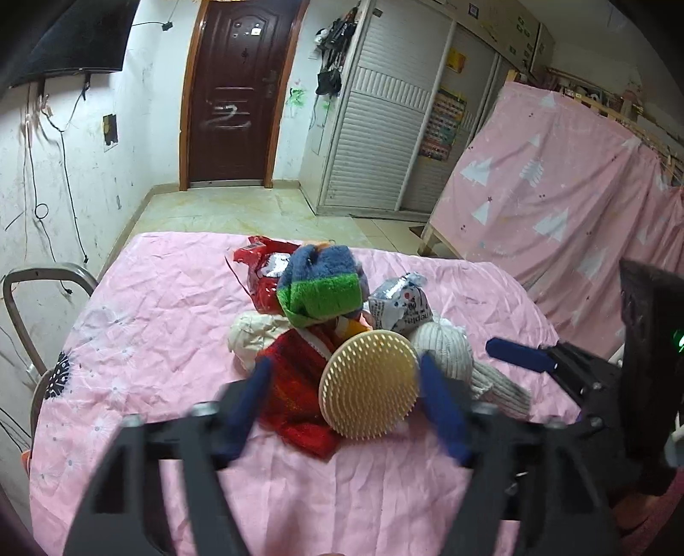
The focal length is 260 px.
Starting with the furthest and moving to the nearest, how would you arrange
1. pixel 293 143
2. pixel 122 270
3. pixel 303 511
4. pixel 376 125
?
pixel 293 143 > pixel 376 125 > pixel 122 270 > pixel 303 511

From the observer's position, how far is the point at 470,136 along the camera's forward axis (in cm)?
195.0

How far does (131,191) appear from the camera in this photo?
1.360 meters

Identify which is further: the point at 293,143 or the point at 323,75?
the point at 293,143

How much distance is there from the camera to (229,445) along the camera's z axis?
0.061m

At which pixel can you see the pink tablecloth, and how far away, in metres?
[150,321], 0.177 metres

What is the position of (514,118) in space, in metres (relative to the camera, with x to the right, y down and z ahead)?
(1.076, -1.091, 1.123)

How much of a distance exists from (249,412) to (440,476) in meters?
0.145

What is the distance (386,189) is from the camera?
2.101 meters

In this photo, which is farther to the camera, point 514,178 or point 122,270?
point 514,178

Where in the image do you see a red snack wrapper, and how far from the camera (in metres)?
(263,274), 0.187 metres

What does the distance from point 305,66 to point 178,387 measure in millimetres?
2472

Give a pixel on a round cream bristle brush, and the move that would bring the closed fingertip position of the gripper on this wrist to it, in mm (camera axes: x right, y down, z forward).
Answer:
(370,385), offset (14, 15, 2)

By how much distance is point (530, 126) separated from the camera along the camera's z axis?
1039mm

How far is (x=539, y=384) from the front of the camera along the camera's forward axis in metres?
0.218

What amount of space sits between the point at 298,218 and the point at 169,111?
5.106ft

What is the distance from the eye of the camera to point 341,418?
0.436 feet

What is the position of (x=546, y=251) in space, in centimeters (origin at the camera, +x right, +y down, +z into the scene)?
(107.8, -21.3, 107.3)

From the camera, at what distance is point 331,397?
130mm

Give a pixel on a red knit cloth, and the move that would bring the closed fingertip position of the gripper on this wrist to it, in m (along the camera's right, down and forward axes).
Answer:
(295, 385), offset (-0.029, 0.023, 0.023)

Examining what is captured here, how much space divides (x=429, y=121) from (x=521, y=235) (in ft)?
4.232

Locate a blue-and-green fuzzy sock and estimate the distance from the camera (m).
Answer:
(321, 291), 0.147 m
